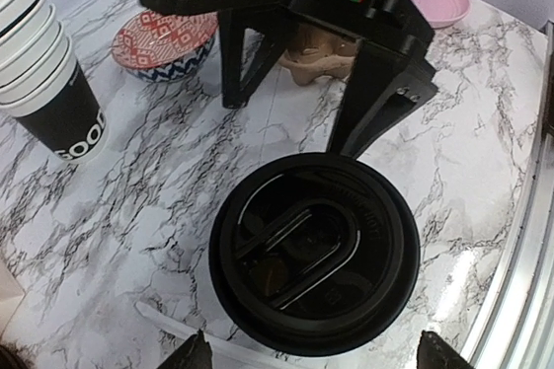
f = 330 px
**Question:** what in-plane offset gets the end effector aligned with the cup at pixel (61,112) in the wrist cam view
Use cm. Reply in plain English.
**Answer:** The planar move that aligns the end effector with the cup at pixel (61,112) is 20.9 cm to the left and 4.5 cm up.

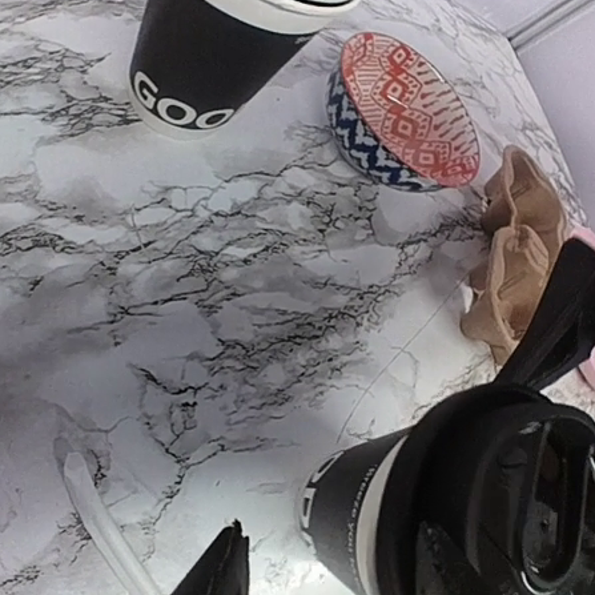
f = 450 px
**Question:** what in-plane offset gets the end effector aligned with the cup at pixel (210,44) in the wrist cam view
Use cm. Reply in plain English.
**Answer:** The planar move that aligns the end effector with the cup at pixel (210,44) is 4.7 cm to the left and 12.0 cm up.

